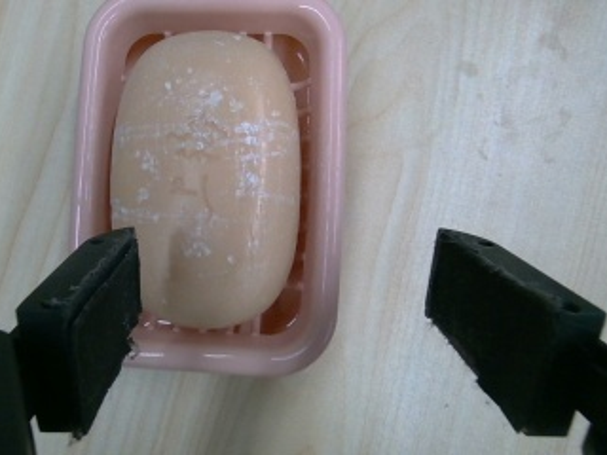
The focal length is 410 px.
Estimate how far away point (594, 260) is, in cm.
14.9
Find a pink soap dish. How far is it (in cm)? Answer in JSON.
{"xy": [272, 345], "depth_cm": 12.6}
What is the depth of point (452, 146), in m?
0.155
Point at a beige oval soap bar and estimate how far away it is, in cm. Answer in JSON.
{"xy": [205, 146], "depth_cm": 11.5}
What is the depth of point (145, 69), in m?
0.123
